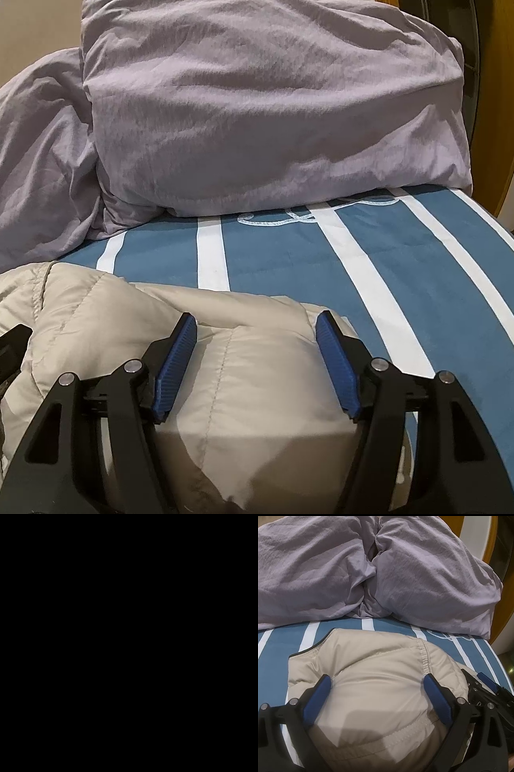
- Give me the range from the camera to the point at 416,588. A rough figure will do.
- 248 mm.
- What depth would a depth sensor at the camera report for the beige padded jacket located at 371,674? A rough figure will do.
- 107 mm.
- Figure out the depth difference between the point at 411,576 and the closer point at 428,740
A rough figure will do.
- 156 mm.
